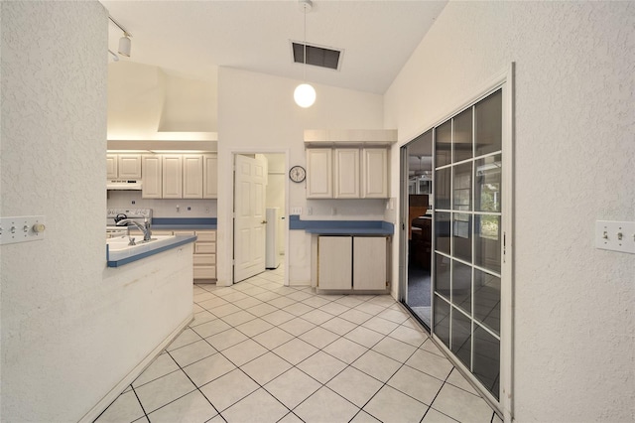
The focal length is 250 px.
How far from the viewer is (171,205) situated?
14.8 feet

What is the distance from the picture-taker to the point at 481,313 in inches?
66.0

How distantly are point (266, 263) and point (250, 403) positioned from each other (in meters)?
3.51

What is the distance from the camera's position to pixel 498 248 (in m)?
1.52

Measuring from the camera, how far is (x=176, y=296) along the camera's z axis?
236 centimetres

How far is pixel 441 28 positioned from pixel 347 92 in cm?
194

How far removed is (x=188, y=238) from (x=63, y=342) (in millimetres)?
1324

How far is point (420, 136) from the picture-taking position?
106 inches

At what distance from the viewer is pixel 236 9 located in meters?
2.54

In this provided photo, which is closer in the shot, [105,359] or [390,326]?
[105,359]

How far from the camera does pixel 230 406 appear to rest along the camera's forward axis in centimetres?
152

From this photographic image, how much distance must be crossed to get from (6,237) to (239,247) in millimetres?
3051

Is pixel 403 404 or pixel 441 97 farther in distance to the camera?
pixel 441 97

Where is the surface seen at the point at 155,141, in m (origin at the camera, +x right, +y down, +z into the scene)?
(-2.59, -1.12, 4.04)

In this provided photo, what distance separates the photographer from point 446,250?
2102 mm

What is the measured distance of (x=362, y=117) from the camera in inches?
157

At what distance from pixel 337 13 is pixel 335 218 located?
254cm

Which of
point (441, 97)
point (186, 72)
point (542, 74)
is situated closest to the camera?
point (542, 74)

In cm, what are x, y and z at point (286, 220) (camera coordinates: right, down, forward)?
(-48, 15, 391)

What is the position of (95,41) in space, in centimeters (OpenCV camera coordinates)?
(-127, -98, 145)

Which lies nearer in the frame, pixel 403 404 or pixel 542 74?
pixel 542 74

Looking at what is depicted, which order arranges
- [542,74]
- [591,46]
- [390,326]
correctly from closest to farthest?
1. [591,46]
2. [542,74]
3. [390,326]

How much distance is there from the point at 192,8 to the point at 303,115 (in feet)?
5.92
